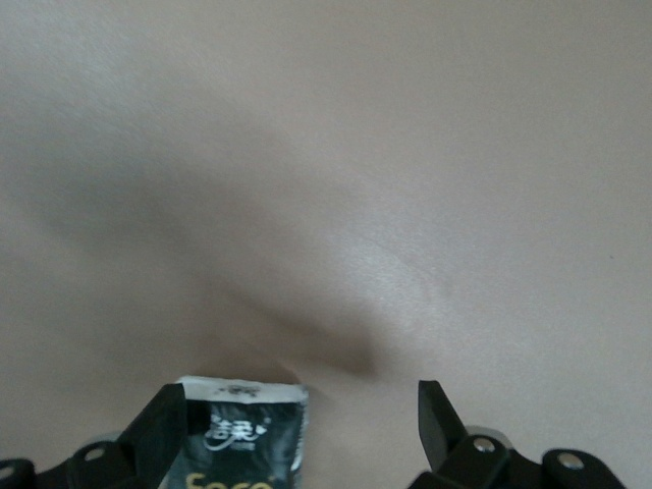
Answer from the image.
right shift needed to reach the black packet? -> no
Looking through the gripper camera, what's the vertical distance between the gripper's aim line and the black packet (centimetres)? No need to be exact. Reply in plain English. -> Should be 1 cm down.
